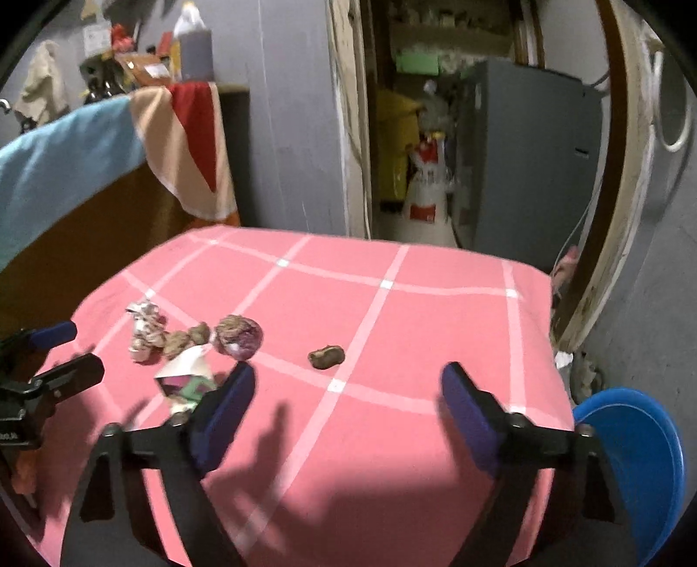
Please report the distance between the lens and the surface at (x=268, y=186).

It's about 61.0 centimetres away.

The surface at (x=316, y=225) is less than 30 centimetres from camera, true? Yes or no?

no

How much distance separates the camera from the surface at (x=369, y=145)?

It's about 54.5 centimetres away.

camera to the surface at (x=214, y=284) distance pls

Roughly 23.9 centimetres from the viewpoint.

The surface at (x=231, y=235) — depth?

Depth: 31.0 centimetres.

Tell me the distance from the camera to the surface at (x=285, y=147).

53.8 centimetres from the camera.

